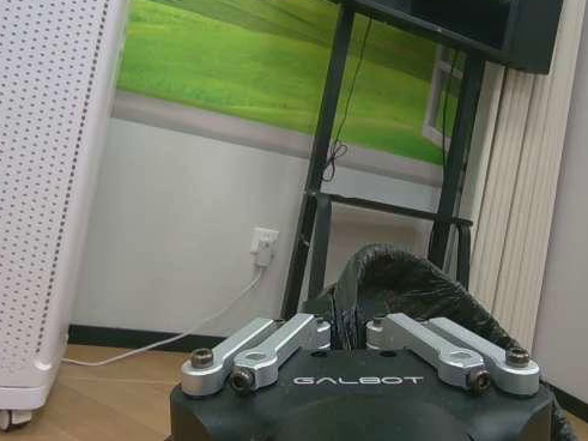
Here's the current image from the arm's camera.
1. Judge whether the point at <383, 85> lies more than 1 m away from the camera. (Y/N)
Y
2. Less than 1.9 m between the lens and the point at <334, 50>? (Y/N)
Y
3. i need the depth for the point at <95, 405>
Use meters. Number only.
1.13
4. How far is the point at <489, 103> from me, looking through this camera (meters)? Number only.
1.68
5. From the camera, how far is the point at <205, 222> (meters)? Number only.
1.54
